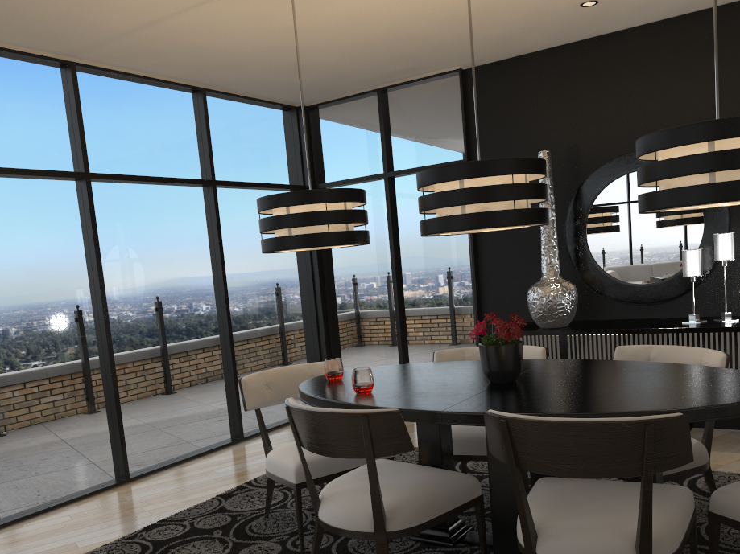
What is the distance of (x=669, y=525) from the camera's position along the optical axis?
7.31 feet

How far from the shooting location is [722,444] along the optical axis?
4.42 m

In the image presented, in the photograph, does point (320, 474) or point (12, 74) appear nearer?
point (320, 474)

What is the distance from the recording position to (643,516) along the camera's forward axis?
2.11 meters

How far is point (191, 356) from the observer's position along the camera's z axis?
5.24 m

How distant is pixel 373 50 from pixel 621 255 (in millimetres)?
2223

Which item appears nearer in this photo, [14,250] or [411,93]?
[14,250]

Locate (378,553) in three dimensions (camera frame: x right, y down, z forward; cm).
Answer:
(3, 103, 257)

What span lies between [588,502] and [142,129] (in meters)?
3.96

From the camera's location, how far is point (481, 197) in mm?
2793

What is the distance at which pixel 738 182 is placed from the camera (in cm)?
231

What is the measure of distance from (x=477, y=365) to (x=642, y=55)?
272cm

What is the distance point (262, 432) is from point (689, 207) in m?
2.27

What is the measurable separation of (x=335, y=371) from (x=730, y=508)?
5.79 feet

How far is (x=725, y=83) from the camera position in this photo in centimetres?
471

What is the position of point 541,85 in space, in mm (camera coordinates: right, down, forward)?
(1242, -1378, 5356)

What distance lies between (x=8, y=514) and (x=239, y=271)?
248 centimetres

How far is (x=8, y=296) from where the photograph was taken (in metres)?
4.13

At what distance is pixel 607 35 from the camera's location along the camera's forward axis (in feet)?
16.7

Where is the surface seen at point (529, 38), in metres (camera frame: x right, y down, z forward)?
(1.08, -1.61, 5.03)

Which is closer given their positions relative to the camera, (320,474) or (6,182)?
(320,474)

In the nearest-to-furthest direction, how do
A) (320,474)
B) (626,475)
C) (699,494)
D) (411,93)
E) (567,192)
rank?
(626,475) < (320,474) < (699,494) < (567,192) < (411,93)

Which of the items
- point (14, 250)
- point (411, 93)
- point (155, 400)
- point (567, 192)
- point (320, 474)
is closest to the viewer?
point (320, 474)
